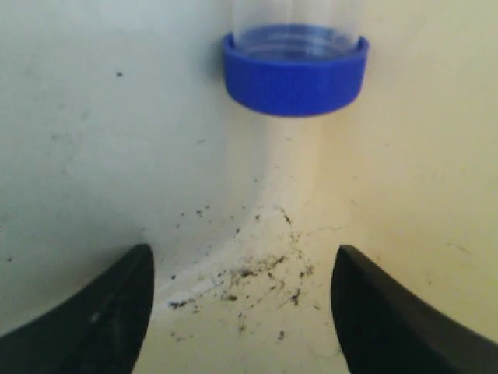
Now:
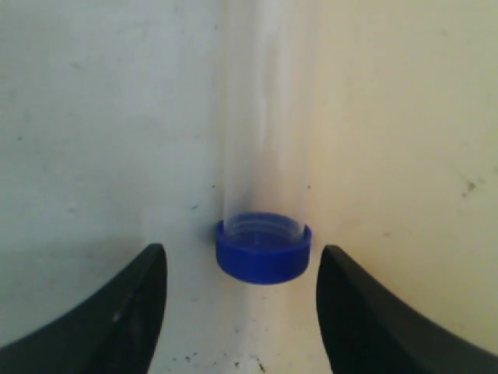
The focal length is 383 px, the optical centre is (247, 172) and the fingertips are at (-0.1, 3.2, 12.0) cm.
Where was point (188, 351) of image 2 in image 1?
[199, 205]
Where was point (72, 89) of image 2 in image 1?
out of view
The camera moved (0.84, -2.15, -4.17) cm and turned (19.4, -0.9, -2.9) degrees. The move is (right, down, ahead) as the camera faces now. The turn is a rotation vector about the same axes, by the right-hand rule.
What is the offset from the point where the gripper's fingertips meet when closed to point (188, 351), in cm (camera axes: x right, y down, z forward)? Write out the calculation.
Match in image 1: (199, 205)
Lens distortion: small
Without the rotation = (199, 205) rotated by (-19.4, 0.9, 2.9) degrees = (196, 342)
Shift in y = 342 - 351 = -9 px, too small to triangulate
Estimated depth ≈ 15.2 cm
Right of the camera = (x - centre x) · depth / focal length = (188 - 247) · 15.2 / 383 = -2.3 cm
Down from the camera = (y - centre y) · depth / focal length = (351 - 172) · 15.2 / 383 = 7.1 cm
Offset = (right, down, depth) - fingertips = (-2.3, 7.1, 15.2) - (-0.1, 3.2, 12.0) = (-2.2, 3.9, 3.2) cm
Is that point where the fingertips would close? no
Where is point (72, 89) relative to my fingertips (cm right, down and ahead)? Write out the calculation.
Match in image 1: out of view, so can't triangulate
Estimated depth ≈ 10.7 cm
Right of the camera = (x - centre x) · depth / focal length = (72 - 247) · 10.7 / 383 = -4.9 cm
Down from the camera = (y - centre y) · depth / focal length = (89 - 172) · 10.7 / 383 = -2.3 cm
Offset = (right, down, depth) - fingertips = (-4.9, -2.3, 10.7) - (-0.1, 3.2, 12.0) = (-4.8, -5.5, -1.3) cm
Is that point where the fingertips would close? no
